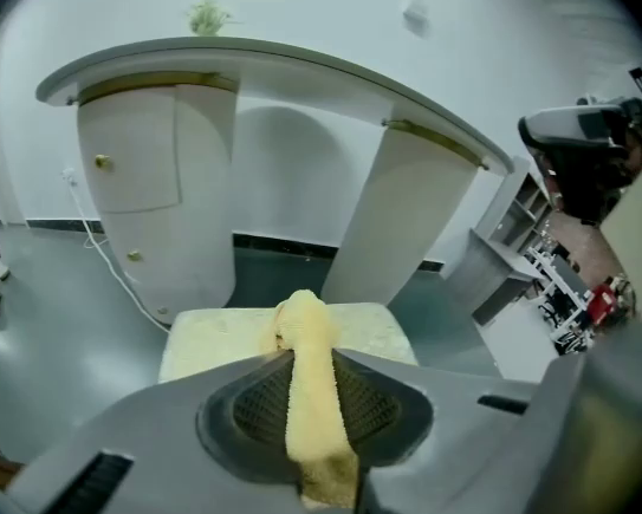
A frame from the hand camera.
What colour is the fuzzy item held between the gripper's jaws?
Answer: Pale yellow.
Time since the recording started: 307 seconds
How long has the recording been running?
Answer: 307 seconds.
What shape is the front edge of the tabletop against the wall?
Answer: The front edge of the tabletop is curved.
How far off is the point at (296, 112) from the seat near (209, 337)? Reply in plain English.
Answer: Measured point to point, the seat near (209, 337) and the point at (296, 112) are 798mm apart.
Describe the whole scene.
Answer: A gripper in the foreground holds a soft, fuzzy piece of cloth above a padded surface. Behind it, a desk or dressing table with a curved top stands against a pale wall, with a green plant on top. On the right there is some grey furniture and a cluttered area with a dark machine-like object.
